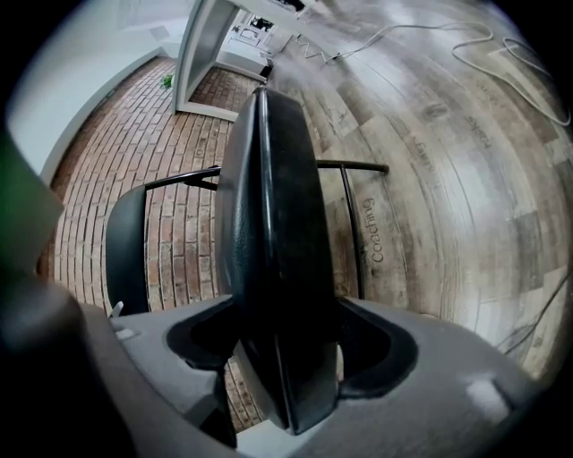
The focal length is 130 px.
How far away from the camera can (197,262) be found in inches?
21.21

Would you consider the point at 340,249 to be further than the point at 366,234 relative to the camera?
Yes

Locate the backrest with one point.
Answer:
[124, 250]

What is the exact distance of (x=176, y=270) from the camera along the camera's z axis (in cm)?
47.8

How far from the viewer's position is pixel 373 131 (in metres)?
0.364

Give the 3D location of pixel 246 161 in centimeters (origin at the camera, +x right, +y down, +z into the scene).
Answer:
(-3.4, -5.5, 9.8)

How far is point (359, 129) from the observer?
1.333 ft

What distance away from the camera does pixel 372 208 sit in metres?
0.392

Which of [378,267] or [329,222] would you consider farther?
[329,222]

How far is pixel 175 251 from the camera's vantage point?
1.615ft

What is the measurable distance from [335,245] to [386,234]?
0.647 feet

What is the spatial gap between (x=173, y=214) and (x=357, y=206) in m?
0.783

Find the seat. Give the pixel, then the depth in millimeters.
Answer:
(268,233), 89 millimeters

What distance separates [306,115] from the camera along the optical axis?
0.640 meters

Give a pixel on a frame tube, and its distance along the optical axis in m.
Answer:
(350, 166), 0.327 m

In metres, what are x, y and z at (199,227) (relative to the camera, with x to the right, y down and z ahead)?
(-0.429, -0.013, 0.578)

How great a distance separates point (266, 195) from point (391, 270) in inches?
16.87

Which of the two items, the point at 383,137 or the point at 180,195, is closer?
the point at 383,137

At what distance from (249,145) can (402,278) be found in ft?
1.521

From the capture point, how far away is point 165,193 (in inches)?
20.02
